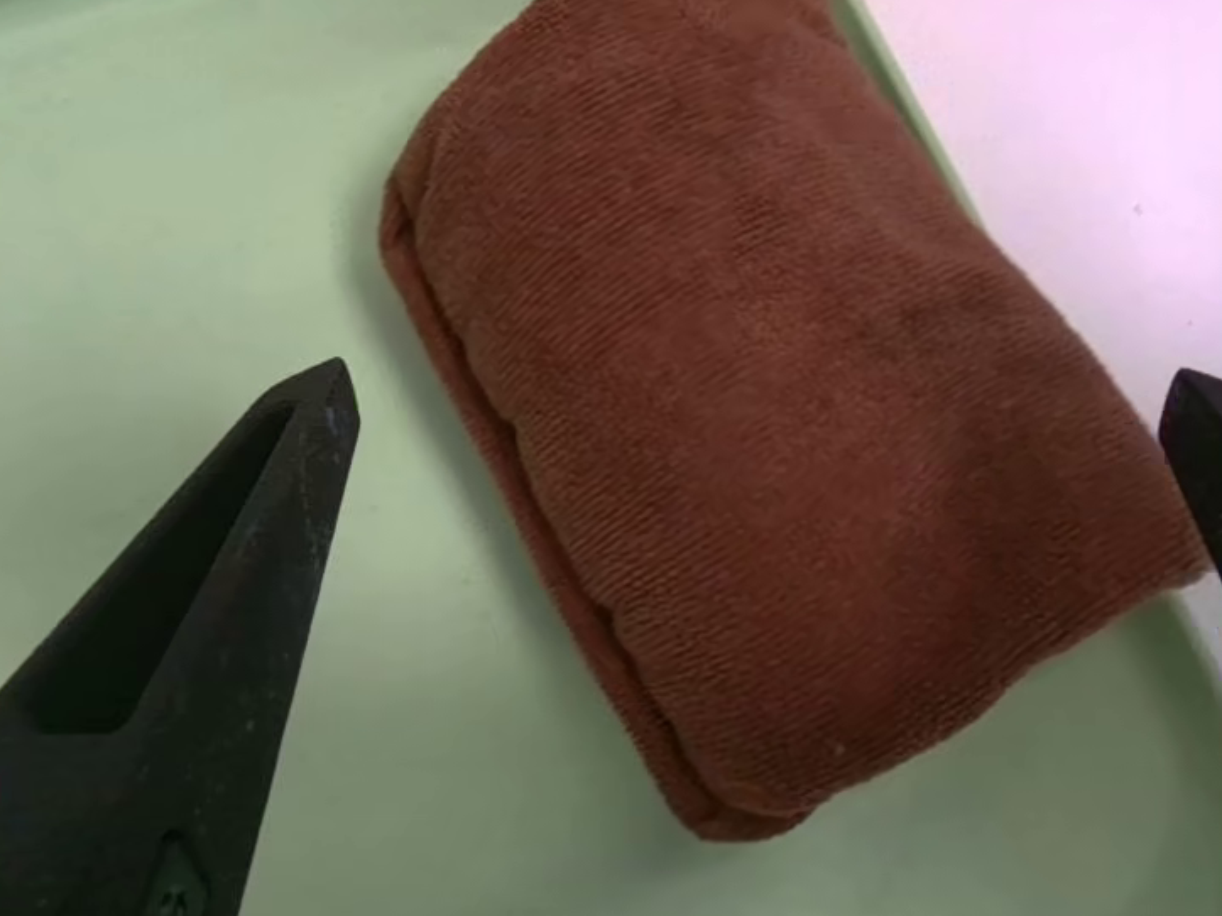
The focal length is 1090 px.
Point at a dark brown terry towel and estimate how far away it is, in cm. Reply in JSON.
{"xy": [823, 460], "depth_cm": 14.1}
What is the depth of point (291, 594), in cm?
10.0
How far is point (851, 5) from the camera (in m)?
0.225
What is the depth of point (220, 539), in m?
0.095
